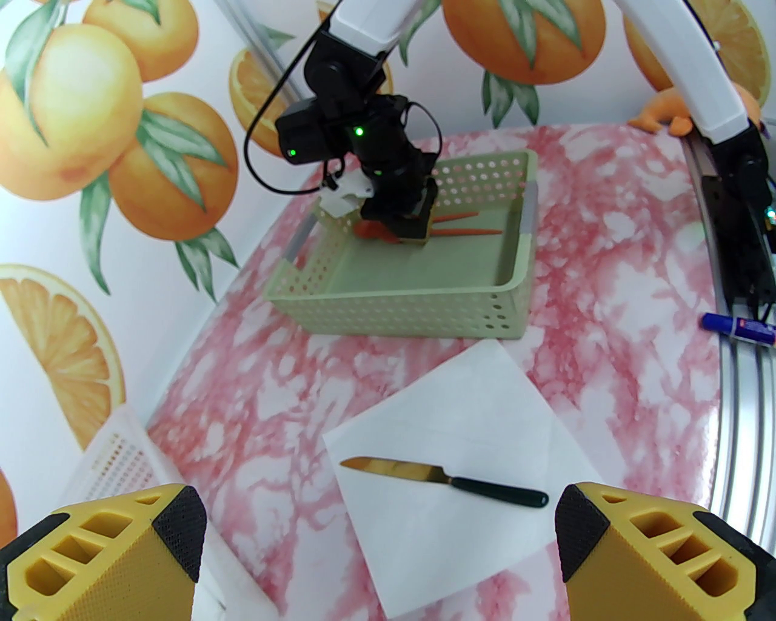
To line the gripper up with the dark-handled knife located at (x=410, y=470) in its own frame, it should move 4 cm right and 19 cm down.
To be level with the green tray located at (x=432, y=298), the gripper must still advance 26 cm.
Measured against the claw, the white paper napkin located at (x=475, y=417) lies right.
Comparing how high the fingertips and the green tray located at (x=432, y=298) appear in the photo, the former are lower.
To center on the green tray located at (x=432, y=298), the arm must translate right.
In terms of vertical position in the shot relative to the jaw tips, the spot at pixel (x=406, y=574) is further down.
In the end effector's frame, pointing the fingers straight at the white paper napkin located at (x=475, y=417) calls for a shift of 10 cm right and 16 cm down.
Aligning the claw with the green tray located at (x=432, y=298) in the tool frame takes 6 cm right and 7 cm down.
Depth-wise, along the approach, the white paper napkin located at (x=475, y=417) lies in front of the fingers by 20 cm.
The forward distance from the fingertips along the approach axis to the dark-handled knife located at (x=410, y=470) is 17 cm.
